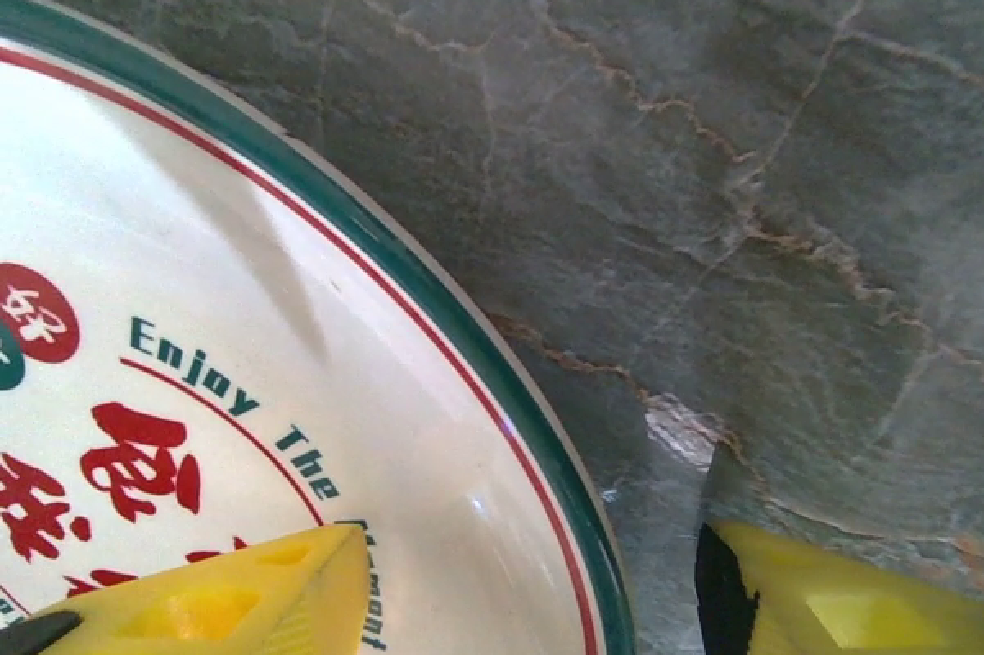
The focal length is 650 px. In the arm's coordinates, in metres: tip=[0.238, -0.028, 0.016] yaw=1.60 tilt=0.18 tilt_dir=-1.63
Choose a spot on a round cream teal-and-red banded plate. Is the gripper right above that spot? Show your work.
Round cream teal-and-red banded plate: at (241, 364)
Going straight down, the gripper lands at: (524, 559)
Gap right in the picture ~ -0.042 m
Gap up in the picture ~ 0.027 m
Picture right, in the arm's axes = (cos(yaw), sin(yaw)) = (cos(1.60), sin(1.60)) = (-0.029, 1.000)
Picture up, in the arm's axes = (-sin(yaw), cos(yaw)) = (-1.000, -0.029)
Move = gap right * picture right + gap up * picture up = -0.042 * (-0.029, 1.000) + 0.027 * (-1.000, -0.029) = (-0.026, -0.043) m
New position = tip + move = (0.238, -0.028) + (-0.026, -0.043) = (0.212, -0.071) m
Distance to move = sqrt((-0.026)**2 + (-0.043)**2) = 0.050 m
Lined up (within 0.02 m)? 0.050 >= 0.02, so no
